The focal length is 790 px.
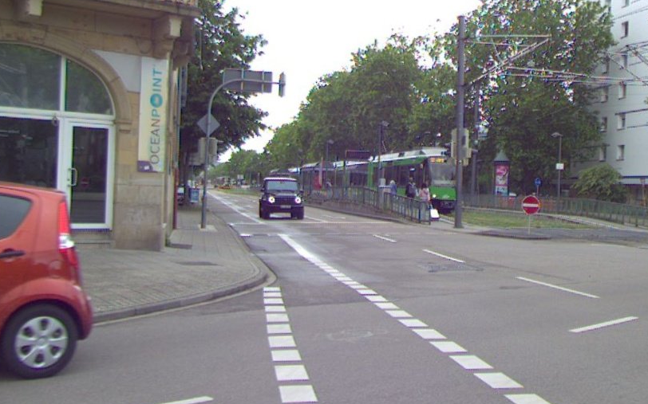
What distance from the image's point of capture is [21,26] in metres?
14.6

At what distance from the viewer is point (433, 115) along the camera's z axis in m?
75.7

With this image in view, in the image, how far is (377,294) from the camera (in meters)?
10.5

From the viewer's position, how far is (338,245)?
19.1 metres

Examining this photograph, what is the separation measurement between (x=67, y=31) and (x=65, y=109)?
56.3 inches

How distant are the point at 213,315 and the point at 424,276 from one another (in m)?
4.80

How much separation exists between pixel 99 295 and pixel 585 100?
76.9 meters

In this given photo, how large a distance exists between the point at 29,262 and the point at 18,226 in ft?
0.98

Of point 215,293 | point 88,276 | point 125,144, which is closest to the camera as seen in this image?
point 88,276

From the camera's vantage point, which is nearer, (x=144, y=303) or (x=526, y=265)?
(x=144, y=303)

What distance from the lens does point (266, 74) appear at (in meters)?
28.3

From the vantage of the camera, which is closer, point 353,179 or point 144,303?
point 144,303

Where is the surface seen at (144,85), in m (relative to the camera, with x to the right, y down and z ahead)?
(-3.58, -2.25, 15.90)

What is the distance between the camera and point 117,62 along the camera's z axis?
15.6 metres

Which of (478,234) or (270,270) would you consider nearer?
(270,270)

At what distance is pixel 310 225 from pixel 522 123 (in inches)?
1905

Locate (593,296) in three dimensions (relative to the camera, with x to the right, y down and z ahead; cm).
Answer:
(365, 124, 1050)

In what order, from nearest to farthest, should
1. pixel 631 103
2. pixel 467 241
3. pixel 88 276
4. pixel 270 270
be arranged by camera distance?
pixel 88 276 → pixel 270 270 → pixel 467 241 → pixel 631 103

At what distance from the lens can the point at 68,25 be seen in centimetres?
1504

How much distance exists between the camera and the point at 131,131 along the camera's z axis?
51.9 feet

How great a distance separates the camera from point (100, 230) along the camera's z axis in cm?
681

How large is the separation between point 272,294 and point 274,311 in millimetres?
1382

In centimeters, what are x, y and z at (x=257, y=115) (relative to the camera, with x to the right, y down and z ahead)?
(-402, -505, 4796)
